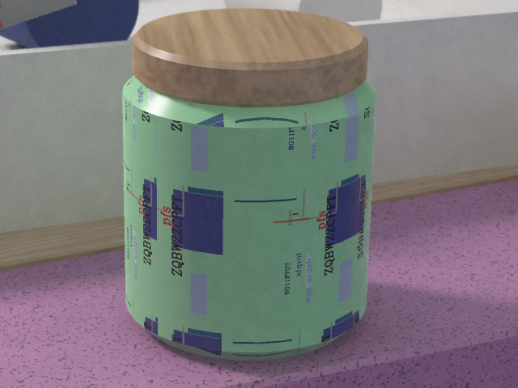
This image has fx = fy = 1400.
Operator: Whats the length of the jar near <248, 181>
Give it in centimeters.
Robot: The actual length of the jar near <248, 181> is close to 12.8cm.
Operator: From where this photo was taken, how far away is the jar near <248, 181> in centimeters?
Robot: From the lens, the jar near <248, 181> is about 45.0cm away.
Operator: the jar near <248, 181> how wide
Give it in centimeters.
Robot: Measured across, the jar near <248, 181> comes to 8.5cm.
